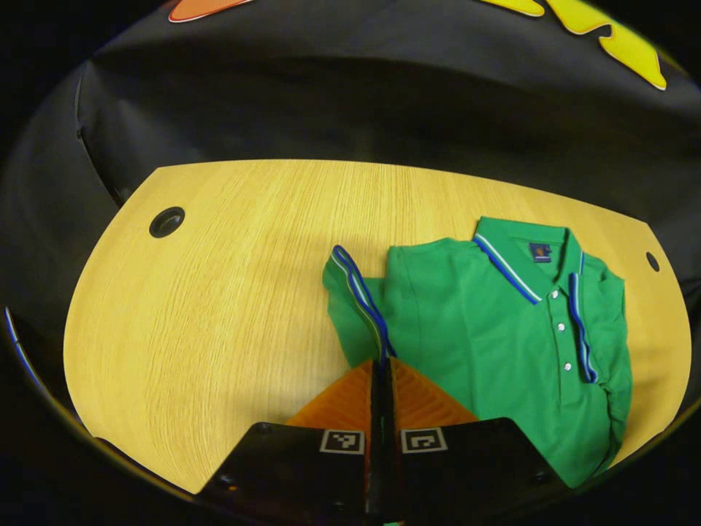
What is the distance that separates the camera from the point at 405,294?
0.601ft

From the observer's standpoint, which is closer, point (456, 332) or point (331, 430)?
point (331, 430)

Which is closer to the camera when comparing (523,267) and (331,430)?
(331,430)

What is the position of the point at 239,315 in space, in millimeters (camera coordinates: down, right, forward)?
(47, -91, 172)

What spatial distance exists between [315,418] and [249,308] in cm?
12.3

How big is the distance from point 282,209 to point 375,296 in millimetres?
136

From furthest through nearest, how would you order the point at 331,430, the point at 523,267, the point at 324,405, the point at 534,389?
the point at 523,267 → the point at 534,389 → the point at 324,405 → the point at 331,430

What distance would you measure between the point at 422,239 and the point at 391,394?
16.0cm

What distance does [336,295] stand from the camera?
0.178m

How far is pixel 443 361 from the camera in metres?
0.152

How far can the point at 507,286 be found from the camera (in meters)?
0.186

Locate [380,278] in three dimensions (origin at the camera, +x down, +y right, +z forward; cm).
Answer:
(1.5, 2.5, 19.3)

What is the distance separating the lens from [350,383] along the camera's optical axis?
4.42 inches

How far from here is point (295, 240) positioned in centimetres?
20.8

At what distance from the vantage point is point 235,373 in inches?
5.82

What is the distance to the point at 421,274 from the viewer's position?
194 mm

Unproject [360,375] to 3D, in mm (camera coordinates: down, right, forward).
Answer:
(74, 4, 122)

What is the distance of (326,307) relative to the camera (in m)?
0.181

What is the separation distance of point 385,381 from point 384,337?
0.130ft

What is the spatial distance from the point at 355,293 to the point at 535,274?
0.184 metres

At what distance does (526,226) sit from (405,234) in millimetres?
163

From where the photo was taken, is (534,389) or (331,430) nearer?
(331,430)

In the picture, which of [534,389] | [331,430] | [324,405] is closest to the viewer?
[331,430]
